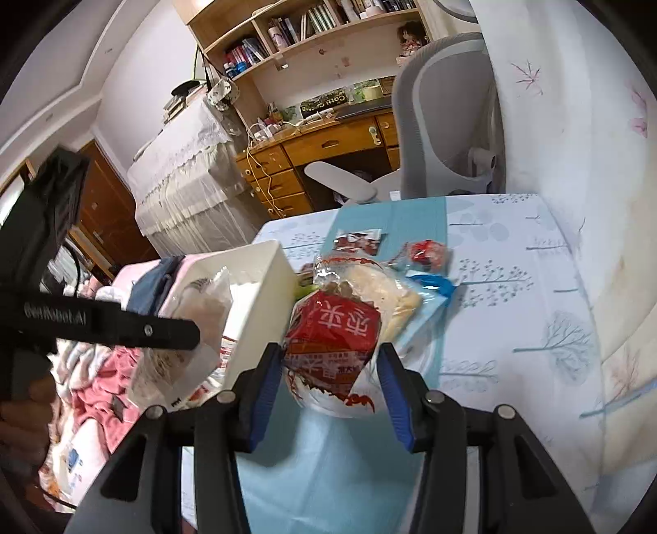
Q: How far from the camera would you say the point at 191,153 is? A rough figure will do.
A: 1296 millimeters.
Q: Out of the point at 419,209 and the red bag near 333,329, which one is the farther away?
A: The point at 419,209.
Q: What's the depth to the point at 337,385? A rough figure will do.
A: 105 millimeters.
Q: Need depth of the point at 468,248 from the camera. A rough figure will do.
A: 341 millimeters.
Q: In terms of depth, which comes first from the camera: the point at 368,477 or the point at 422,245?
A: The point at 368,477.
